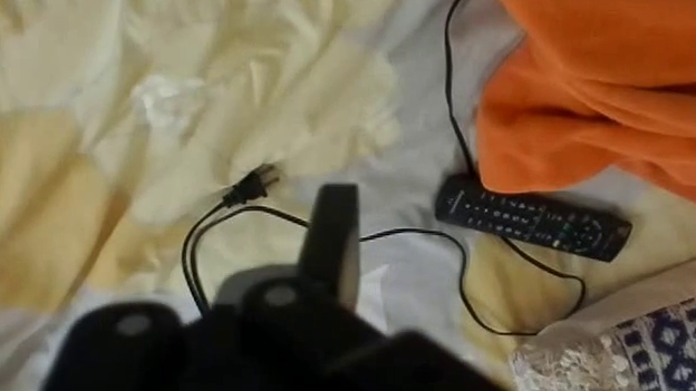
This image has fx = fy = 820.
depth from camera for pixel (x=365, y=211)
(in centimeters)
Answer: approx. 76.3 cm
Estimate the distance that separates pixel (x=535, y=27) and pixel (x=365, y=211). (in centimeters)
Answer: approx. 25.8 cm
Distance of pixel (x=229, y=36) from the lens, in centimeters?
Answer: approx. 63.9 cm
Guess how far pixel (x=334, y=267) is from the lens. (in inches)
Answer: approx. 5.1 in
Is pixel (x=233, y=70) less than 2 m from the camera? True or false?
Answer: true
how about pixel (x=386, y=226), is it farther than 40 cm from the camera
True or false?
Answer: true
